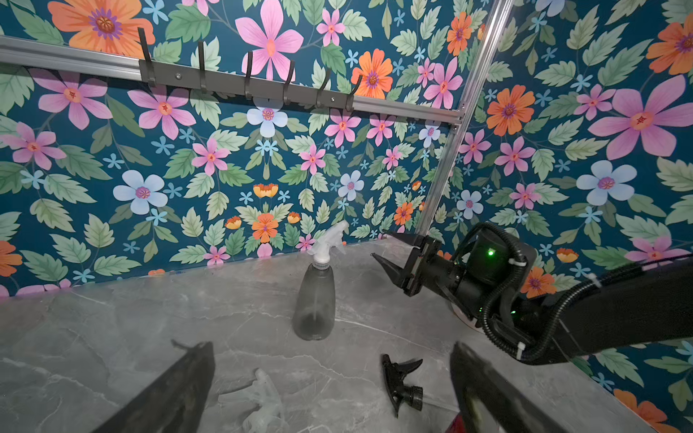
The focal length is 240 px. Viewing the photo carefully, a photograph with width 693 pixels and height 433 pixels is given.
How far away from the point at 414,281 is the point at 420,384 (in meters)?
0.190

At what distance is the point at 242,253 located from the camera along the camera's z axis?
655 millimetres

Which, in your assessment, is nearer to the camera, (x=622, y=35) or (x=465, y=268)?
(x=465, y=268)

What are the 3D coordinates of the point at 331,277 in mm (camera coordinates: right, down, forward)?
(-7, 103, 448)

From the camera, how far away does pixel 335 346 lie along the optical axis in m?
0.471

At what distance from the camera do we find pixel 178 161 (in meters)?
0.494

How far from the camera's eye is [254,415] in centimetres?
35.0

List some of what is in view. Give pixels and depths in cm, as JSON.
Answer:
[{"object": "loose whitish translucent nozzle", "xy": [262, 401], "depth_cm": 36.5}]

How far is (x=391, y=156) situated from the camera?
72.2 centimetres

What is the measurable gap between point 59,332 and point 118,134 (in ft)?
1.084

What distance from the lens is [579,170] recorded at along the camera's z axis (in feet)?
1.705

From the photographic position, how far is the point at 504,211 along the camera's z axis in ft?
2.185

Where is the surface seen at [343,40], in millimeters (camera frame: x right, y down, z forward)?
(19, -350, 507)

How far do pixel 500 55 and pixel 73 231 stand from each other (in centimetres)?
105.4

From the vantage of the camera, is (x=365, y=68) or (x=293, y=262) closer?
(x=365, y=68)

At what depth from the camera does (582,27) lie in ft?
1.627

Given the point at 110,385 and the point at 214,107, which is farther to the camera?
the point at 214,107

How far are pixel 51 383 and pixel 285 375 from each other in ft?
1.077
